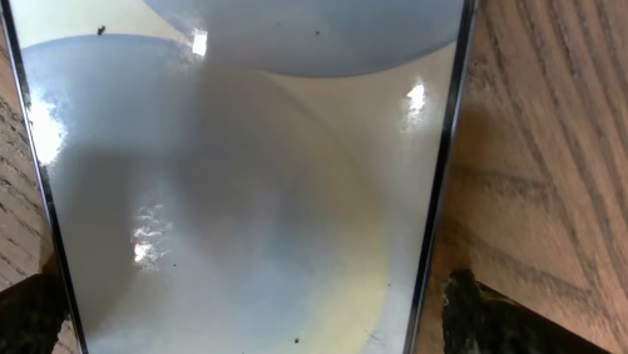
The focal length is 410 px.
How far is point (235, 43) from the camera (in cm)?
6.6
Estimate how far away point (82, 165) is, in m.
0.07
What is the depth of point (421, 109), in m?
0.07
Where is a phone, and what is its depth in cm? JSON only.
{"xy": [238, 58], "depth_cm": 6.7}
